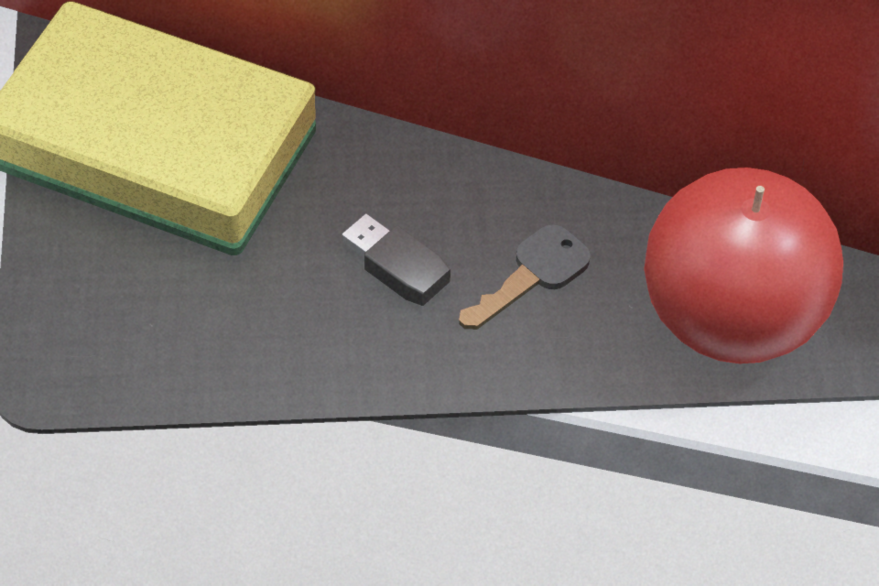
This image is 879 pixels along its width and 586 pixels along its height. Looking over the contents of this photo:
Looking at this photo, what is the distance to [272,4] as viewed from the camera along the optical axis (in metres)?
0.757

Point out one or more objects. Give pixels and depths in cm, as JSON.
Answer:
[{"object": "plug", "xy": [398, 260], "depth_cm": 73.4}]

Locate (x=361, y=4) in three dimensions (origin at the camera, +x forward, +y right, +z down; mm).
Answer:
(742, -26, -97)

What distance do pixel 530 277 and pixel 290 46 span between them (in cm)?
12.0

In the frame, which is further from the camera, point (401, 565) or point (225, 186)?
point (401, 565)

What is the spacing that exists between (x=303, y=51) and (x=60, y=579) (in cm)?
93.9

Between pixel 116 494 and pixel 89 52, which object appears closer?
pixel 89 52

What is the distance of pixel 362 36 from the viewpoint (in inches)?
29.69

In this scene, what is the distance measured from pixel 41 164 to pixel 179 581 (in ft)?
3.028

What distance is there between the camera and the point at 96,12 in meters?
0.776

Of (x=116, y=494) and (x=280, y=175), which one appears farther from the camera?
(x=116, y=494)

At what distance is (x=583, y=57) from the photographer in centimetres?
72.5

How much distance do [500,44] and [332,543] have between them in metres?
0.966

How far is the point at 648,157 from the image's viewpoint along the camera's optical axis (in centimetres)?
75.2

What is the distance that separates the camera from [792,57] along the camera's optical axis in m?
0.692

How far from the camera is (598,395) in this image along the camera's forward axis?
0.716 metres

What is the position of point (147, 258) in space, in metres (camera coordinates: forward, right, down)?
(0.744, -0.098, -0.012)

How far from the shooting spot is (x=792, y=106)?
2.328 ft
